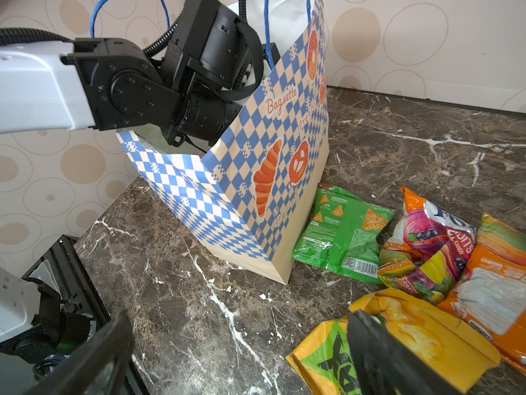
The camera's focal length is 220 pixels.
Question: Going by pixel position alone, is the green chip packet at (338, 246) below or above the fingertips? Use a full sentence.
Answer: The green chip packet at (338, 246) appears above the fingertips in the shot.

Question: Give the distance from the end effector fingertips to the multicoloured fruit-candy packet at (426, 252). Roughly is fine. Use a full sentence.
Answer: From the end effector fingertips to the multicoloured fruit-candy packet at (426, 252) it is 32 cm.

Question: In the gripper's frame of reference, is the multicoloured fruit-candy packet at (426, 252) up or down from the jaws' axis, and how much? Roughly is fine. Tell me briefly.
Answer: Move the gripper 11 cm down.

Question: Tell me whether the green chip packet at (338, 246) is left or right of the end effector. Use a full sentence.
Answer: Relative to the gripper, the green chip packet at (338, 246) is on the right.

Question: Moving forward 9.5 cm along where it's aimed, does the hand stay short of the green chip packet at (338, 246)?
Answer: Yes

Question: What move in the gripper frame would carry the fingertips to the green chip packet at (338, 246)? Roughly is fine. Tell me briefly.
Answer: Go 15 cm right, 12 cm down and 20 cm forward.

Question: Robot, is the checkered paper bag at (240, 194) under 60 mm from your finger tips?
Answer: No

